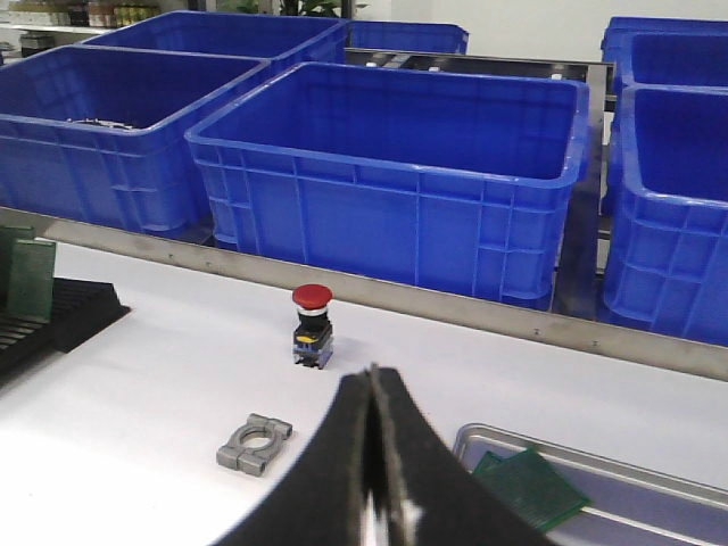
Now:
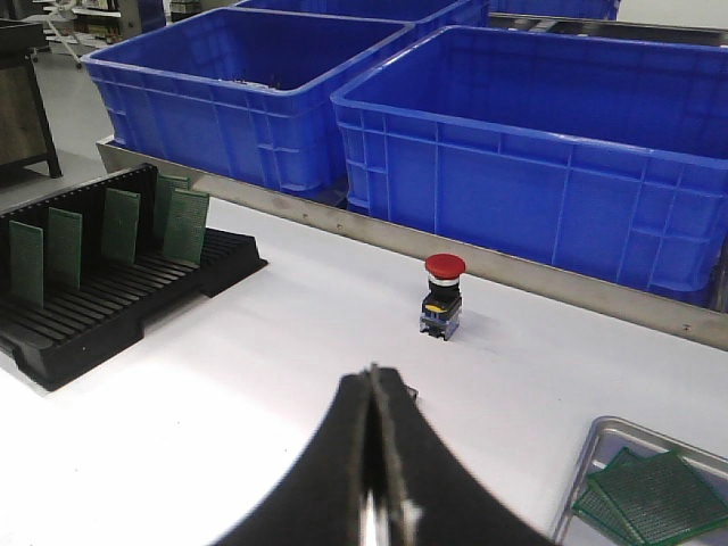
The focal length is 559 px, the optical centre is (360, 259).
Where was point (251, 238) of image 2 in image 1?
[109, 285]
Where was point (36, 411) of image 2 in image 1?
out of view
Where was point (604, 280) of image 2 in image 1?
[463, 295]
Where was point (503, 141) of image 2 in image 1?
[357, 172]
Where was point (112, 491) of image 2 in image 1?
out of view
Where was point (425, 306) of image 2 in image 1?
[297, 338]
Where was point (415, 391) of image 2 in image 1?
[290, 425]
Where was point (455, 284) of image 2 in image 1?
[323, 313]
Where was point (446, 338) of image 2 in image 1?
[321, 367]
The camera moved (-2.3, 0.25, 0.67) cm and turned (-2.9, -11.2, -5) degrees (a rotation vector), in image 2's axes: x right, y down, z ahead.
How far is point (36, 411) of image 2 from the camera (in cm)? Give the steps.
Match in image 1: out of view, so can't triangulate
Depth ≈ 45.7 cm
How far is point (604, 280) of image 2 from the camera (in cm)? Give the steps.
Match in image 1: (463, 295)
Lens distortion: small
Corrected for the turn = (463, 295) rotated by (2.9, 11.2, 5) degrees = (579, 282)
Parallax in x = 579 - 604 = -25 px
Pixels from centre = 579 - 360 = 219 px
Depth = (focal length * move right - pixels from centre * move ahead) / parallax = (559 * (-2.3) - 219 * 0.67) / (-25) = (-1285.7 - 146.73) / (-25) = -1432.43 / (-25) = 57.3 cm
